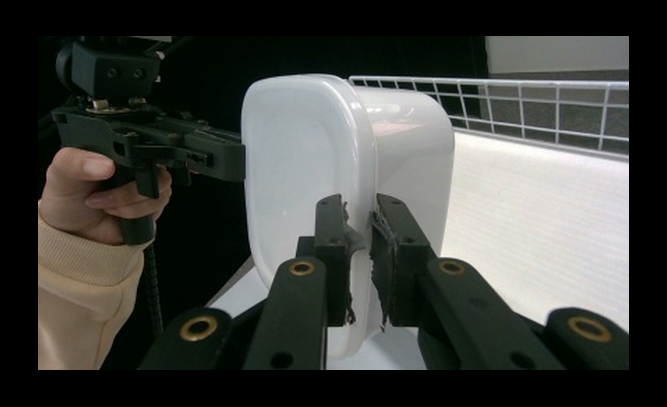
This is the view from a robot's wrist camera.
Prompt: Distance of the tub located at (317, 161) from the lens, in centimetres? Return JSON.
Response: {"answer_cm": 13.8}

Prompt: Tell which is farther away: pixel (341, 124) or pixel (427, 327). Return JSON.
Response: {"answer": "pixel (341, 124)"}

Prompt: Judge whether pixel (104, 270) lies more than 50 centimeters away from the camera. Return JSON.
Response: {"answer": false}

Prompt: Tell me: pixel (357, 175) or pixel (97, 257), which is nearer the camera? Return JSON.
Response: {"answer": "pixel (357, 175)"}

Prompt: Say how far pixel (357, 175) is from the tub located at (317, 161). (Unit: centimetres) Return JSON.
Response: {"answer_cm": 3.7}

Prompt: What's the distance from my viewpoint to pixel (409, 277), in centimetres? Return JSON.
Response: {"answer_cm": 7.5}

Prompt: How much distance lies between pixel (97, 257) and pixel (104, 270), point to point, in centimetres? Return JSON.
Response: {"answer_cm": 1.4}

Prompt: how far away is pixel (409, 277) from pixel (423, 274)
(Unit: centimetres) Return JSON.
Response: {"answer_cm": 0.5}

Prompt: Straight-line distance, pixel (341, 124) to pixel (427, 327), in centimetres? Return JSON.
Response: {"answer_cm": 7.2}

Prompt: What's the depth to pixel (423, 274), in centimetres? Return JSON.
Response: {"answer_cm": 7.1}

